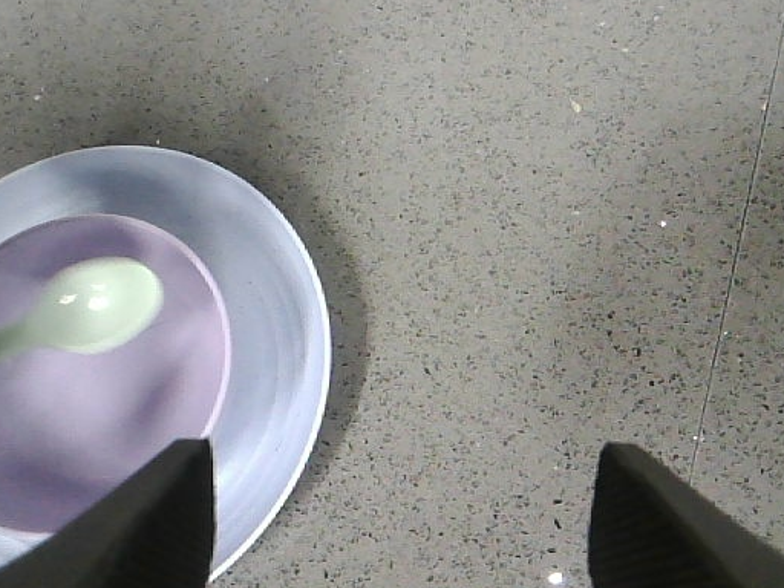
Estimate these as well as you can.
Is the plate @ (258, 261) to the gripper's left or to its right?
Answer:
left
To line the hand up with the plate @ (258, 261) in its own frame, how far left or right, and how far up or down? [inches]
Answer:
Left by 2.8 in and down by 1.6 in.
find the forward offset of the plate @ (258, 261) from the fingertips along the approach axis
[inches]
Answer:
9.9 in.
